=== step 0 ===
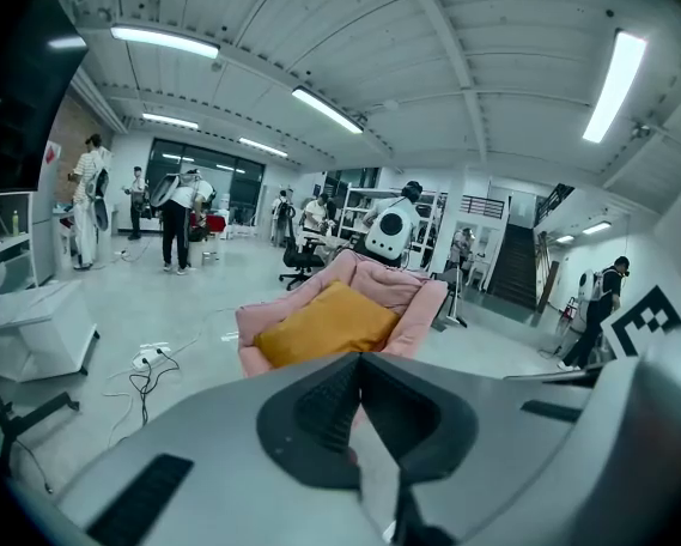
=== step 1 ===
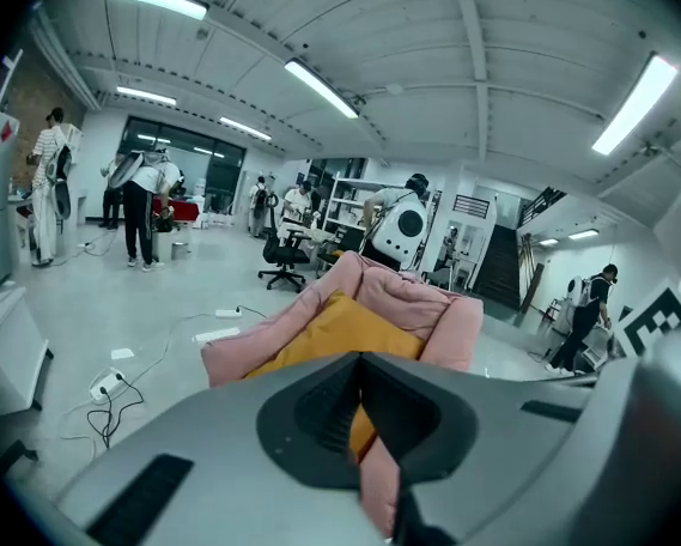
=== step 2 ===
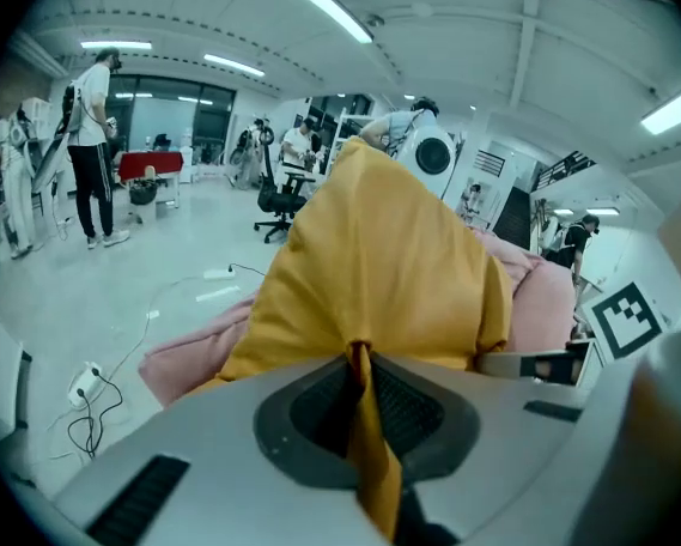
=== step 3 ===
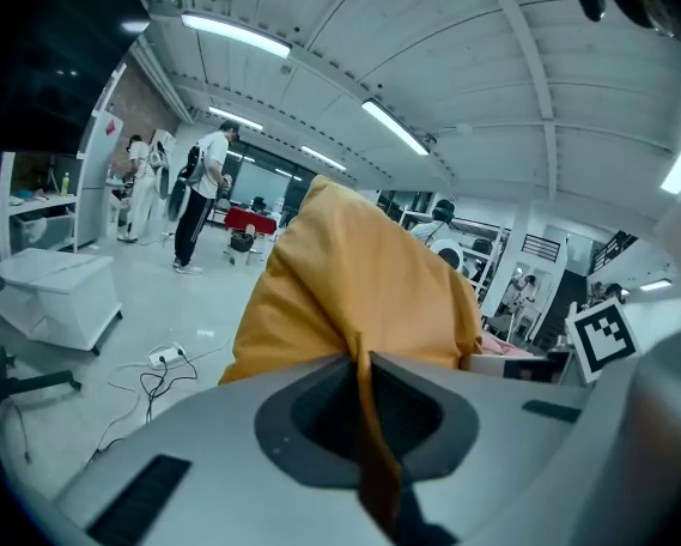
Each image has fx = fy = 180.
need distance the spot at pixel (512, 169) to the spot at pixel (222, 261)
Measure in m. Roughly 4.63 meters.
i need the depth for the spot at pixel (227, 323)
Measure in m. Roughly 1.37 meters from the viewpoint.
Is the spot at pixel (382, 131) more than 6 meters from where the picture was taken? nope
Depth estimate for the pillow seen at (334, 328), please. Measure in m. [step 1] I'd estimate 0.55 meters.
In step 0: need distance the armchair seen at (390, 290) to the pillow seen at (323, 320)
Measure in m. About 0.36 meters, straight-line.
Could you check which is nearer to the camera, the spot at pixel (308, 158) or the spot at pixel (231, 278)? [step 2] The spot at pixel (231, 278), I think.
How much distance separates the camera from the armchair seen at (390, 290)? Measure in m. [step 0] I'd estimate 0.85 meters.
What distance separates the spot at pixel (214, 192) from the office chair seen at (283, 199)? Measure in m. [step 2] roughly 2.44 meters
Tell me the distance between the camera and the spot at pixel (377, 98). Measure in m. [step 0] Around 1.84 meters.
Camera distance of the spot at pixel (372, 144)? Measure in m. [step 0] Somewhere near 2.95 meters.
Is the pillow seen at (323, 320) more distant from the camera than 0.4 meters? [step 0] yep
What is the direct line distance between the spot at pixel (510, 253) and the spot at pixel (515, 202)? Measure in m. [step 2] About 6.12 meters, straight-line.
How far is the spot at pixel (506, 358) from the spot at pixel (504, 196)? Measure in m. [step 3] Looks like 3.64 meters.
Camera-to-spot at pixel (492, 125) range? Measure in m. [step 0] Estimated at 1.48 meters.
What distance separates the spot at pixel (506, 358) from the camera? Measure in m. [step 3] Depth: 0.13 meters.
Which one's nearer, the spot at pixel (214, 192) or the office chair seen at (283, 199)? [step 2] The office chair seen at (283, 199), it seems.
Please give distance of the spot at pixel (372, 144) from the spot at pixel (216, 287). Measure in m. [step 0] It's about 3.51 meters.
